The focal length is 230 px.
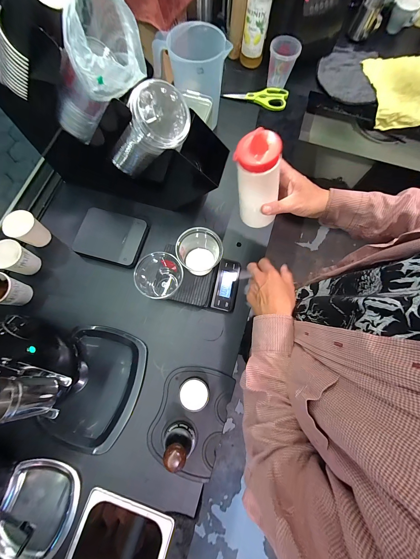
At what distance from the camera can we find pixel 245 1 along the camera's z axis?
2.096ft

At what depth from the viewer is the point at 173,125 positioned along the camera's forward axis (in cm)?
40.4

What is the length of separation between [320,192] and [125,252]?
1.449ft

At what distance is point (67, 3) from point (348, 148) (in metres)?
1.07

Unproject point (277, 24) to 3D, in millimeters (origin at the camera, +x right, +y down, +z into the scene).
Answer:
(200, -753, 669)

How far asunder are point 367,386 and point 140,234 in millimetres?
535

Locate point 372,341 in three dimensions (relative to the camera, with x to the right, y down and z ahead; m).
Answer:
(0.141, 0.054, 0.197)

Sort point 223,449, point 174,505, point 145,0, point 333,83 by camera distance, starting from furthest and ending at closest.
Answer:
point 223,449
point 333,83
point 145,0
point 174,505

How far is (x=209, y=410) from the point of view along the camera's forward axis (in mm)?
492

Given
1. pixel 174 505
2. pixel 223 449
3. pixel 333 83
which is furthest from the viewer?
pixel 223 449

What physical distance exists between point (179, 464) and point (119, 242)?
18.75 inches

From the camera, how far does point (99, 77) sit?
0.33 meters

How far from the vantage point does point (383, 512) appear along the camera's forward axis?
144 millimetres

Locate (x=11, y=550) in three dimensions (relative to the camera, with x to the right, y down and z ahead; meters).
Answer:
(-0.362, 0.494, 0.413)

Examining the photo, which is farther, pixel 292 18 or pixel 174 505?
pixel 292 18

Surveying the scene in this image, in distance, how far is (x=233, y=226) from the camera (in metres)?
0.61

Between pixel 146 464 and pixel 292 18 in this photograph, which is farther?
pixel 292 18

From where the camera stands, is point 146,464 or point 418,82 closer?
point 146,464

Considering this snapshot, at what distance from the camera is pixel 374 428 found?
0.17 metres

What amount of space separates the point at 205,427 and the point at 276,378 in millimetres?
246

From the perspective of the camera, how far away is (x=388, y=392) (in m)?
0.17

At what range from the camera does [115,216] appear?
0.58 meters

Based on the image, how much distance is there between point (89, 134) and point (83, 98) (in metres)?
0.07
